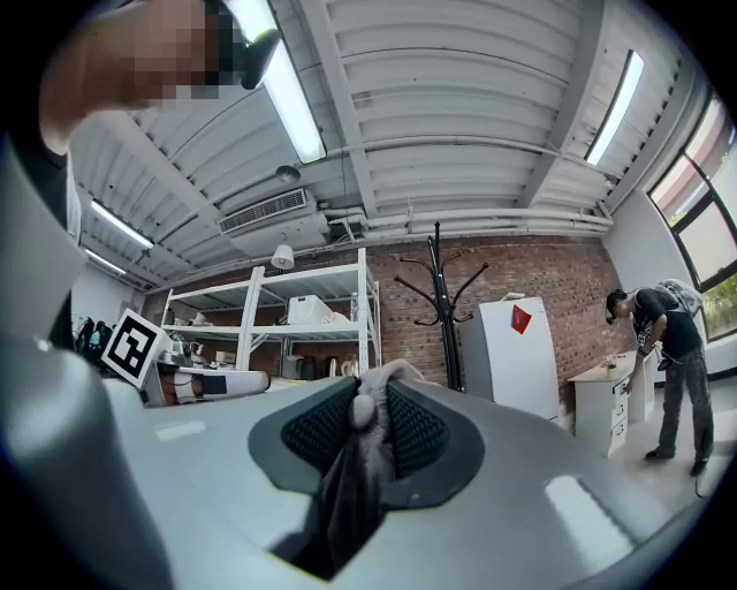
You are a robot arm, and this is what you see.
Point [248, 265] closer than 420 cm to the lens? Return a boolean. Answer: True
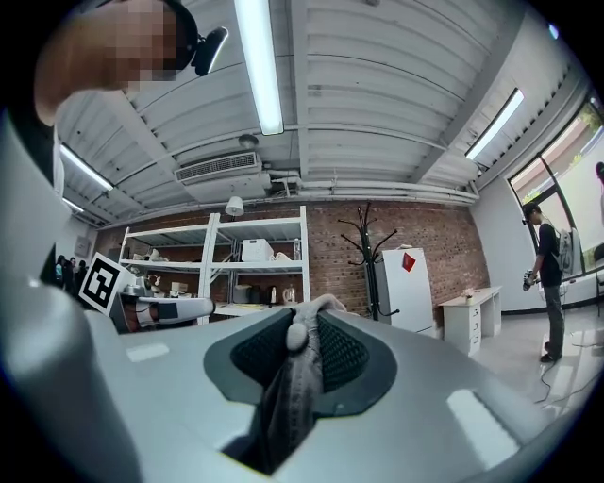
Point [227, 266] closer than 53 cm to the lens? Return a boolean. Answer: False
